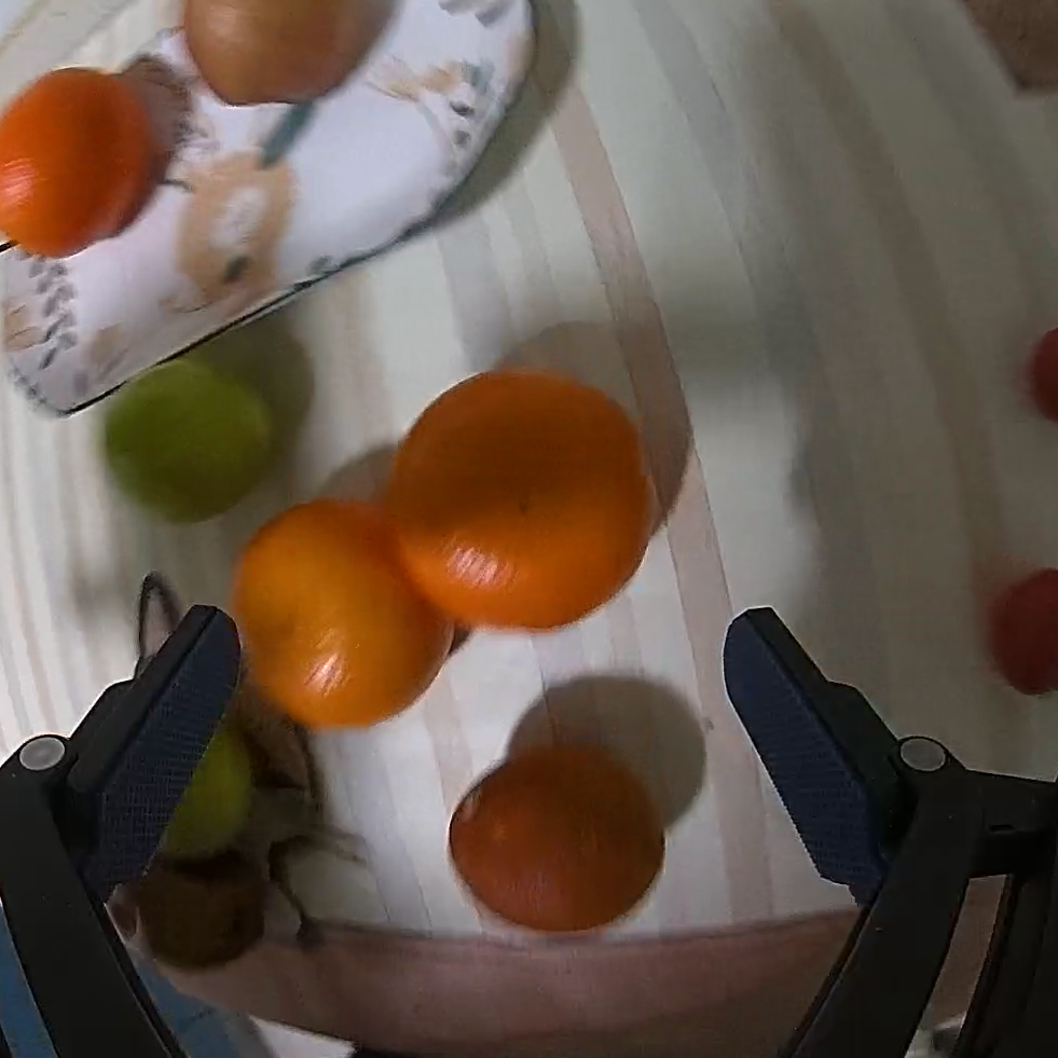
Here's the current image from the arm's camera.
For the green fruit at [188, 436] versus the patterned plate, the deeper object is the patterned plate.
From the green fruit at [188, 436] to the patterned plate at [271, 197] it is 3.6 in.
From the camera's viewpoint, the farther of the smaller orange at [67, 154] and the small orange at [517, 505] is the smaller orange.
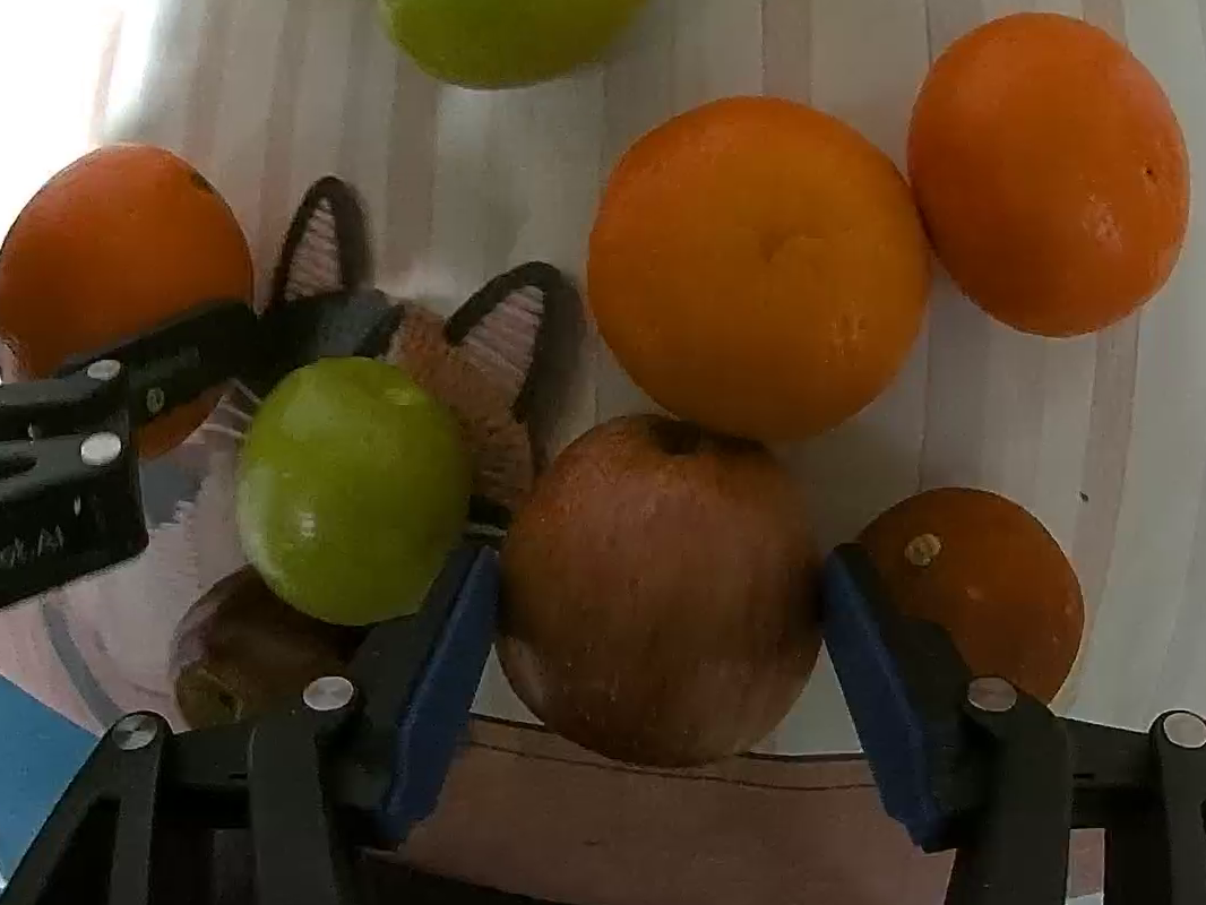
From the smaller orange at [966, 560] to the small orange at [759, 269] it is 2.7 in.
